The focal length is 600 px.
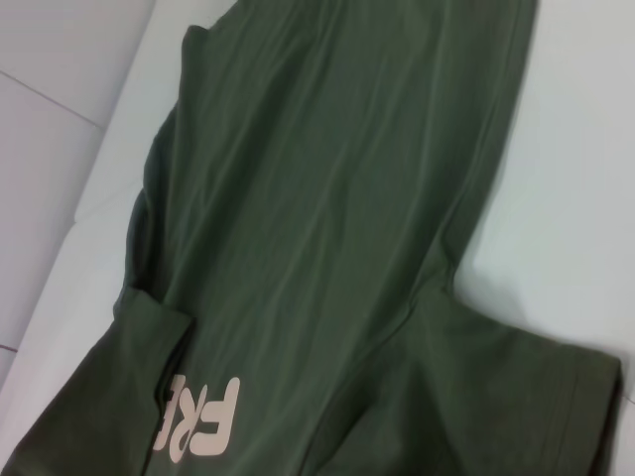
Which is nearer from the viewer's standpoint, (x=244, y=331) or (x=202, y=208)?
(x=244, y=331)

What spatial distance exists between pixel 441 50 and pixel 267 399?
228 millimetres

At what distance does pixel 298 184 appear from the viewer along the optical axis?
42.4 cm

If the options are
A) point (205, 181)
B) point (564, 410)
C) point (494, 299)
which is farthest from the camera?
point (205, 181)

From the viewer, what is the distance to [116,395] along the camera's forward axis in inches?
18.24

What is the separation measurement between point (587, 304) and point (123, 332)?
14.71 inches

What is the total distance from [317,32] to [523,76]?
25.8 centimetres

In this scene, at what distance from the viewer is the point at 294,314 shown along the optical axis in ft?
1.177

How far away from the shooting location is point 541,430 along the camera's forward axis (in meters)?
0.214

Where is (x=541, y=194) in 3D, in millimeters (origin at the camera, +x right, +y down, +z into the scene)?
(95, -20, 264)

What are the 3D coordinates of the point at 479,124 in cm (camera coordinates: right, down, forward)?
(7.7, -5.8, 30.0)

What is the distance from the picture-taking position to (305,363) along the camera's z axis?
32.8cm

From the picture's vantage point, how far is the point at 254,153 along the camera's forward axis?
0.504 metres

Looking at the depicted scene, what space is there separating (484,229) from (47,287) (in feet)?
2.520

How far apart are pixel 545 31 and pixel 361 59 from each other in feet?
0.519

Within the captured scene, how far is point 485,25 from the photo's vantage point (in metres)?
0.336

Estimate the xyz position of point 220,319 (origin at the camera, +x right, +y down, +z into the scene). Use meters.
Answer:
(-0.073, 0.056, 0.427)

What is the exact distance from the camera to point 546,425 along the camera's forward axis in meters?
0.214

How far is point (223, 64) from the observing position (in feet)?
2.163

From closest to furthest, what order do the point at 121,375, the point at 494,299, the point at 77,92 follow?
the point at 494,299 → the point at 121,375 → the point at 77,92

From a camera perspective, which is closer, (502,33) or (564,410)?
(564,410)

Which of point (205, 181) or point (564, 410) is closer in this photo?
point (564, 410)

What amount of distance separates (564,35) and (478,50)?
0.046 m
